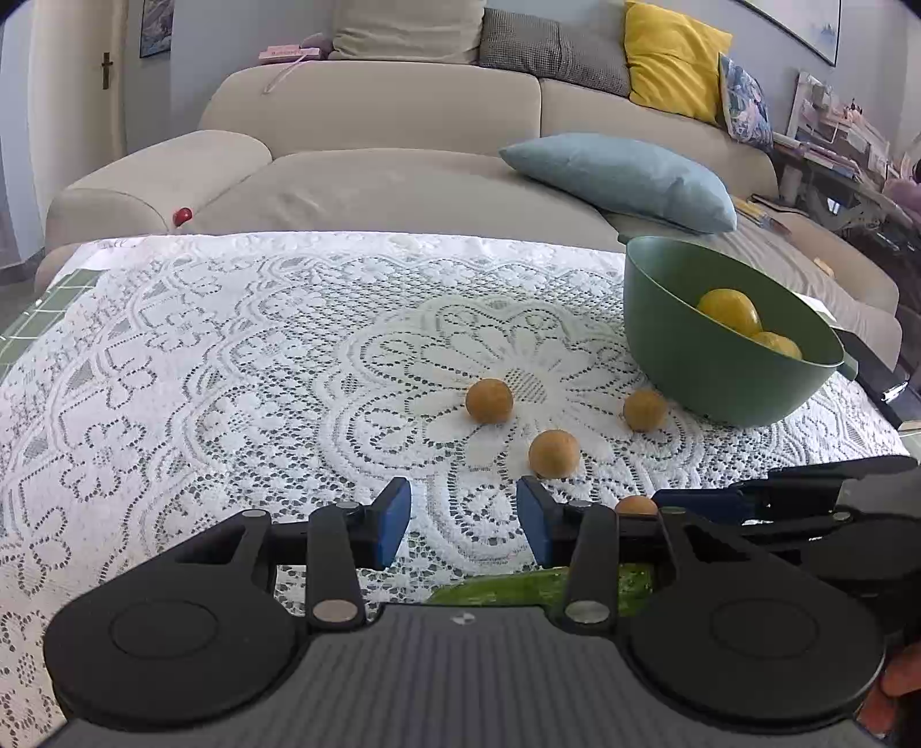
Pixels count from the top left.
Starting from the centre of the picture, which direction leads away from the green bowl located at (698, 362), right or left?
Left.

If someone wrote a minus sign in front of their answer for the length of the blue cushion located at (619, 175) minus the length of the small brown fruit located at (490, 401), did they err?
Yes.

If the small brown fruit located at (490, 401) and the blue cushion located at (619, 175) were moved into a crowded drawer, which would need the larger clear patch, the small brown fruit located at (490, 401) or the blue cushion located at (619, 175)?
The blue cushion.

